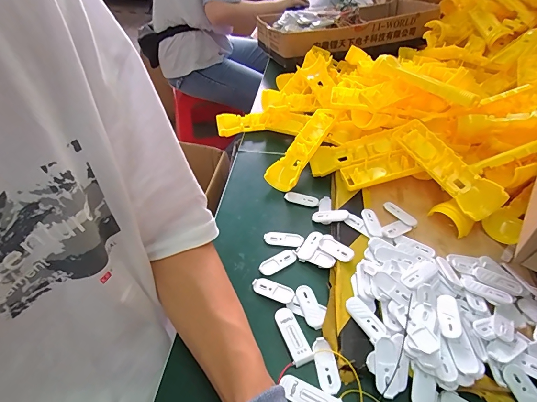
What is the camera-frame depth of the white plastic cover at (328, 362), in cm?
31.6
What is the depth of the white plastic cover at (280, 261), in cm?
40.0
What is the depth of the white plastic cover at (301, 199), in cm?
47.4
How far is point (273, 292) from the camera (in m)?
0.368
